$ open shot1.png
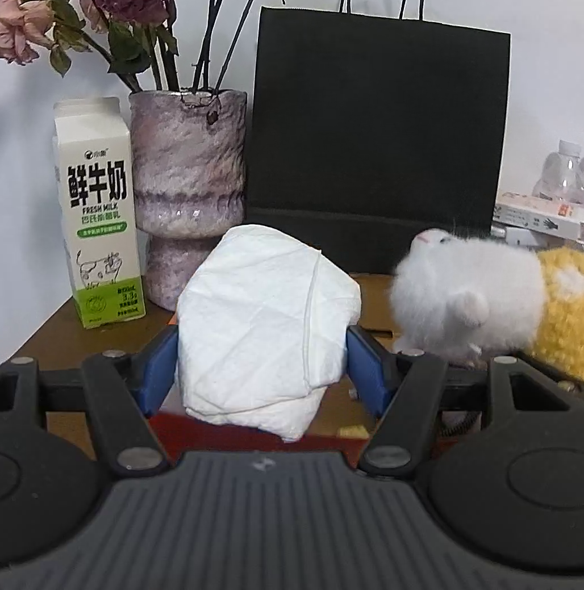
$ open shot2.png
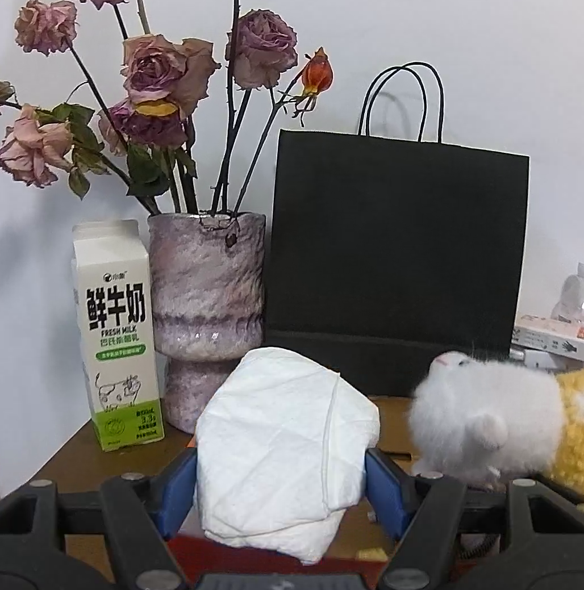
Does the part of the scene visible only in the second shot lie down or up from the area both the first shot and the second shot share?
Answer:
up
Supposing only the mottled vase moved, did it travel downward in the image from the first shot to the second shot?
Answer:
yes
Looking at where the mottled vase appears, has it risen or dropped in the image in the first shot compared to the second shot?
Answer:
risen
